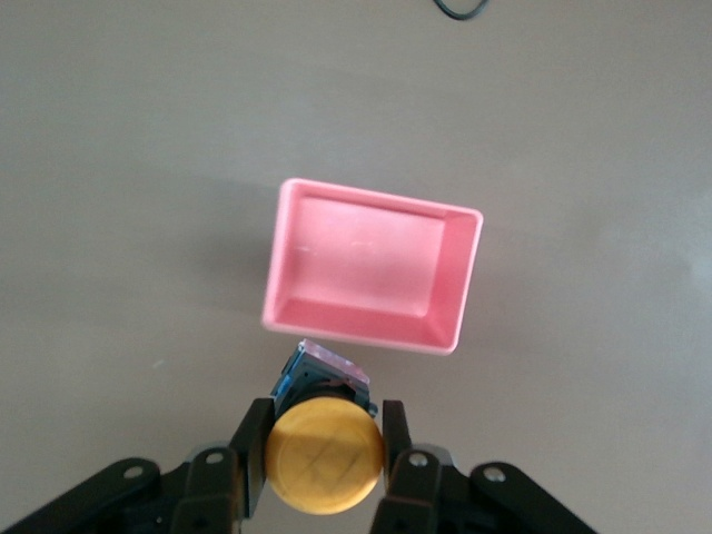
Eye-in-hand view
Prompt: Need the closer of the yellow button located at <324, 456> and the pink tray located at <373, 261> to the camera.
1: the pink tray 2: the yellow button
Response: 2

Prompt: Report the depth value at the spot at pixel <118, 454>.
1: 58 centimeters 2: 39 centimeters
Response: 2

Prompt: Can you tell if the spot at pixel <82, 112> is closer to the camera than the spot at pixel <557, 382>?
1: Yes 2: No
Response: 1

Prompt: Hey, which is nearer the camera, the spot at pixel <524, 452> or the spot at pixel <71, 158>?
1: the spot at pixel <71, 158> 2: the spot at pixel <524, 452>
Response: 1

